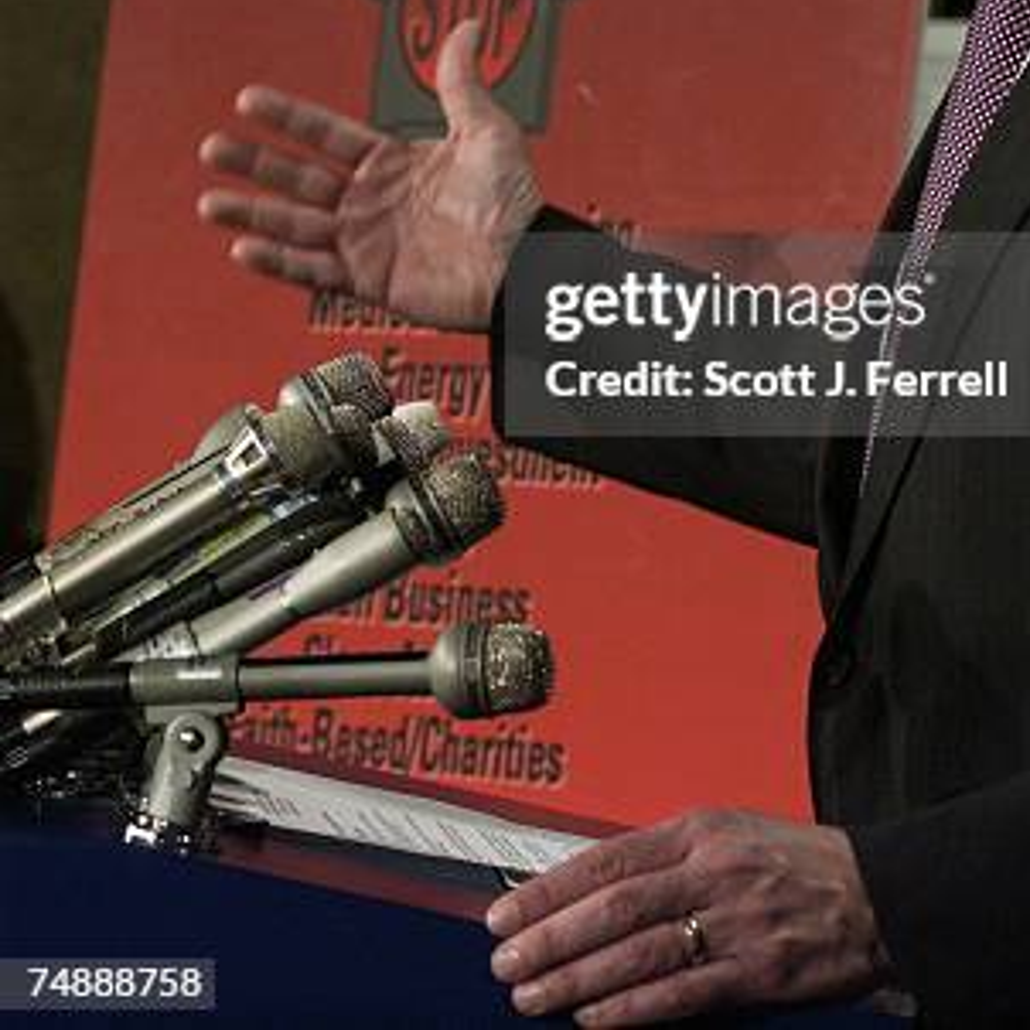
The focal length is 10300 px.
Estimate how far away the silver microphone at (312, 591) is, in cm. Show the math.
Edge pixels: (133, 660), (499, 480)
True size parallel to the image plane ~ 16.1 cm
Size in the image = sqrt((499 - 133)**2 + (660 - 480)**2) = 408 px
Distance = focal length * true size / size in the image = 10300 * 16.1 / 408 = 406.4 cm
